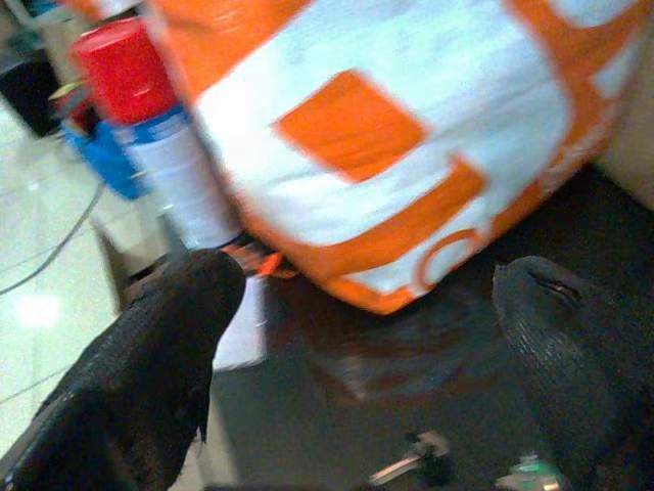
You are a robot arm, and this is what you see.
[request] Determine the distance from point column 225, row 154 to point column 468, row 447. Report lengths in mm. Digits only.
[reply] 227
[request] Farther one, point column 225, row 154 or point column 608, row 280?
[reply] point column 608, row 280
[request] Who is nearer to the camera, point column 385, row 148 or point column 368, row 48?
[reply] point column 368, row 48
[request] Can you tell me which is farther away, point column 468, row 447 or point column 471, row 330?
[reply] point column 471, row 330
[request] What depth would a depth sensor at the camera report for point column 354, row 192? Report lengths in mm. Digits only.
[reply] 233
